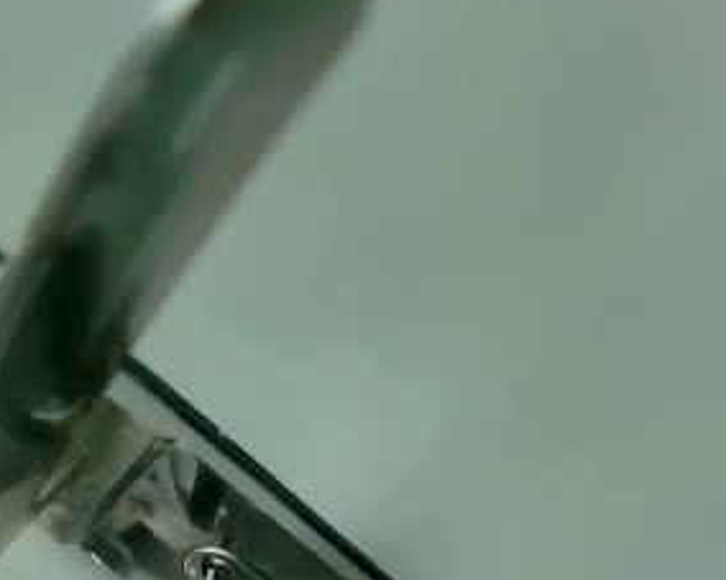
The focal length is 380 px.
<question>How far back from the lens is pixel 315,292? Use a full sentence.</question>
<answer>Pixel 315,292 has a depth from the camera of 13.4 centimeters.</answer>
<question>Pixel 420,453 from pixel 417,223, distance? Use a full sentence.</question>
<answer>Pixel 417,223 lies at a distance from pixel 420,453 of about 8.1 centimeters.</answer>
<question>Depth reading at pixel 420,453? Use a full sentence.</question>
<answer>The depth of pixel 420,453 is 14.4 centimeters.</answer>
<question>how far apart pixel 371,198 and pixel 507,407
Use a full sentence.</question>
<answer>The straight-line distance between pixel 371,198 and pixel 507,407 is 8.9 centimeters.</answer>
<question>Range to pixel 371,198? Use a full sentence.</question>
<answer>From the lens, pixel 371,198 is about 13.7 centimeters away.</answer>
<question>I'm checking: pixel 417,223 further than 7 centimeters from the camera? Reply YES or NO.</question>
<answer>YES.</answer>
